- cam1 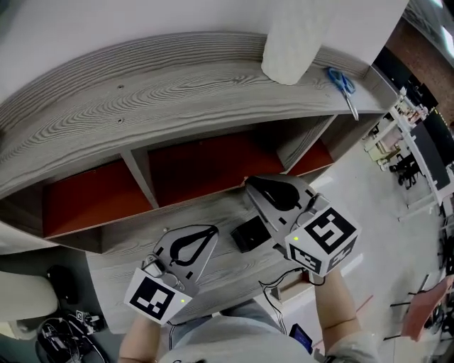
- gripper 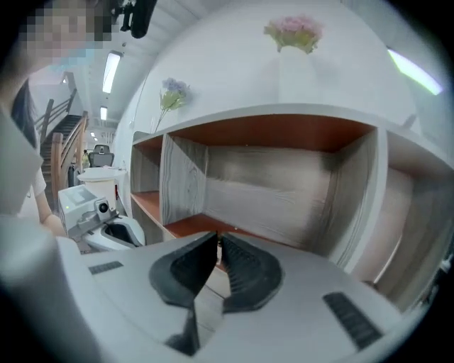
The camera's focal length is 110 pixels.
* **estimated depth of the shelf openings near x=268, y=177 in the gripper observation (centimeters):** 21.9
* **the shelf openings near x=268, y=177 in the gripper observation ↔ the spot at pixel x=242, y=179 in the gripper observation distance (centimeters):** 6.2
